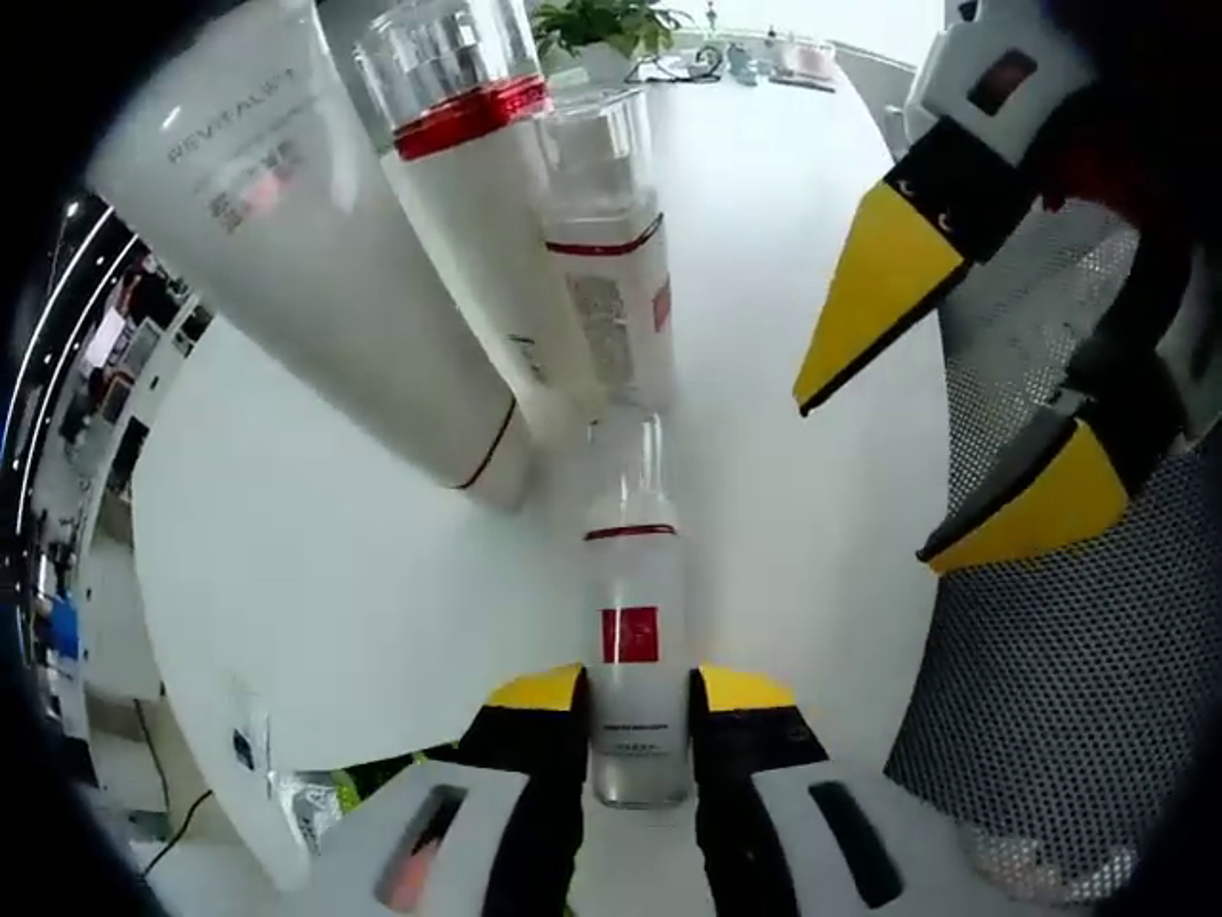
Would nudging the smaller bottle located at (638, 663) leftward in the camera's view give it more room from the white tube located at (346, 287)?
No.

A cursor meant for the white tube located at (346, 287) was placed on the smaller bottle located at (638, 663) by mistake. Which direction, as seen in this photo, corrects it: right or left?
Left.

